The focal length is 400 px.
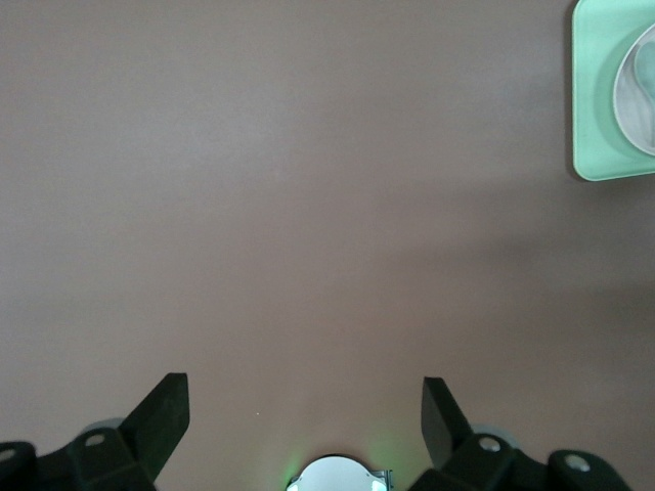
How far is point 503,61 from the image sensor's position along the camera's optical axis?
57.6cm

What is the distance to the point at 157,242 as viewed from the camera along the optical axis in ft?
2.148

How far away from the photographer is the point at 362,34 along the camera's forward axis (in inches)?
22.62

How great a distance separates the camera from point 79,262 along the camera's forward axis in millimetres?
666

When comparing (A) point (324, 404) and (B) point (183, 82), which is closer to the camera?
(B) point (183, 82)

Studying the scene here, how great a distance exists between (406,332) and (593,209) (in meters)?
0.354

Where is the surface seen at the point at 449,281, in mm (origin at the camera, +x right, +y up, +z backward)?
(196, -52, -652)

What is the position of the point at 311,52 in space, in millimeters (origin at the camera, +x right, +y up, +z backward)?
(-28, 291, -583)

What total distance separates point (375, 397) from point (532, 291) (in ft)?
1.064

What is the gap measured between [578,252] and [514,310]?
0.450ft

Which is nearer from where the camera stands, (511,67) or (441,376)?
(511,67)

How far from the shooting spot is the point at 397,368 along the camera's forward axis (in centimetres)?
68.9

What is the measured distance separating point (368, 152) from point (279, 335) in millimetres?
338

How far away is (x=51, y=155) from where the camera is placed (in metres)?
0.628

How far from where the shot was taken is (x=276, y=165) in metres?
0.620

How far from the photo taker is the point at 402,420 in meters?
0.711

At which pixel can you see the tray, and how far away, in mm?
[599,123], 584 mm
